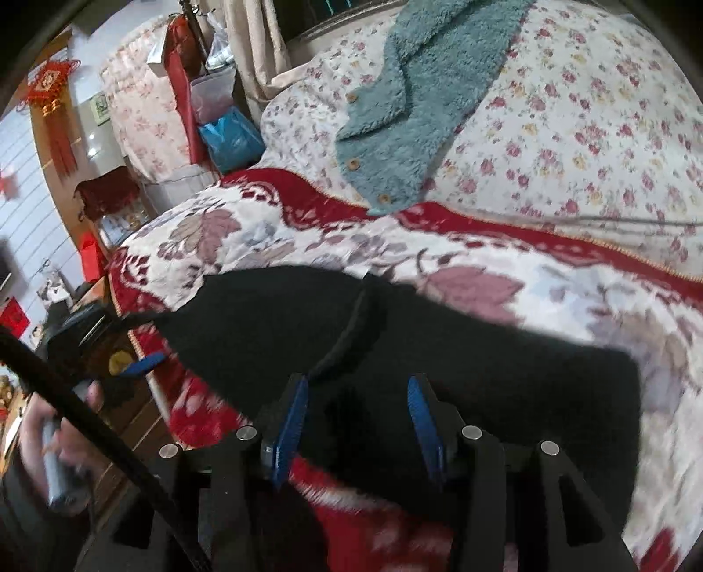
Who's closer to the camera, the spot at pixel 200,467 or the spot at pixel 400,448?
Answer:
The spot at pixel 200,467.
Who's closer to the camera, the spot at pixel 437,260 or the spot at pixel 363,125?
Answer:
The spot at pixel 437,260.
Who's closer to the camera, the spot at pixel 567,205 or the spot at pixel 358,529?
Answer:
The spot at pixel 358,529.
